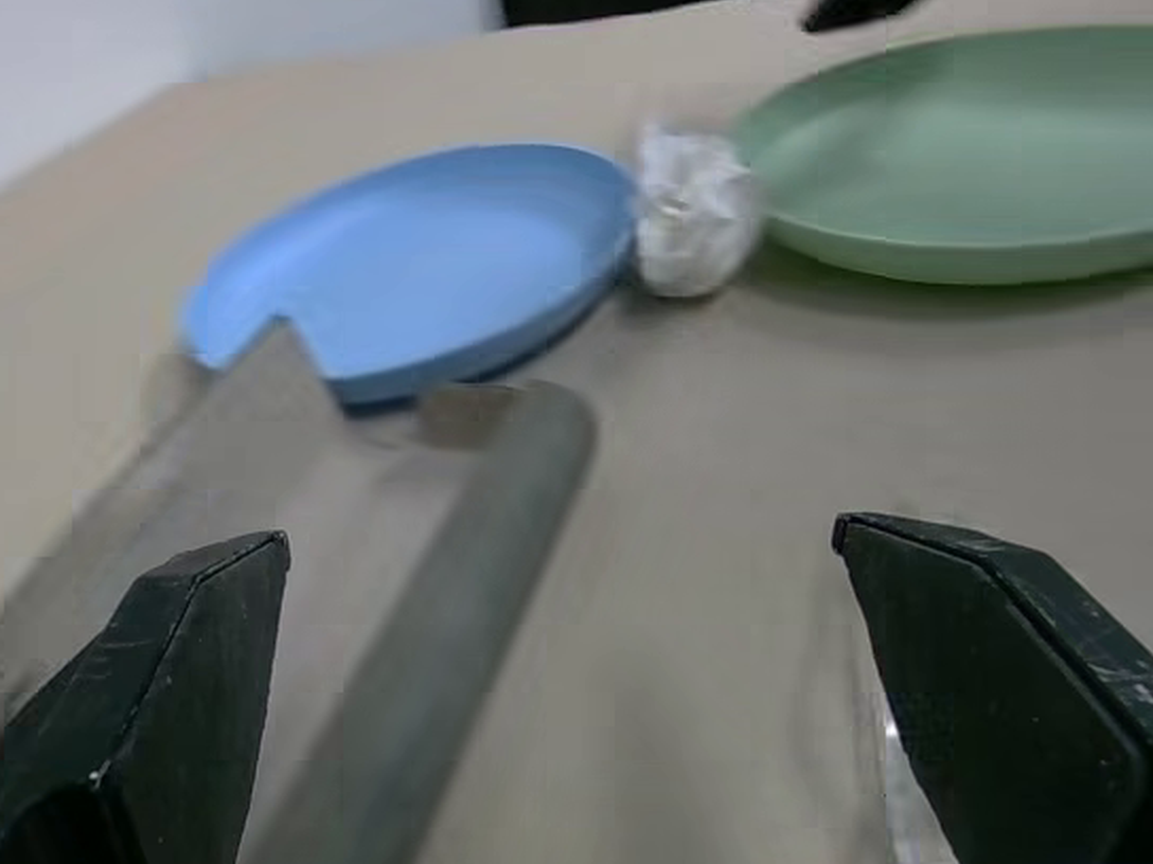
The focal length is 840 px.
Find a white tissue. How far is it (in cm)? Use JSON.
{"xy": [698, 227], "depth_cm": 29.5}
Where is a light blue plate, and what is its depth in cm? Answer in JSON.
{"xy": [501, 259], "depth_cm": 35.4}
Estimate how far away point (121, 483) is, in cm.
19.8
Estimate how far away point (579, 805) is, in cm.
17.1
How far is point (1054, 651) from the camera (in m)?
0.07
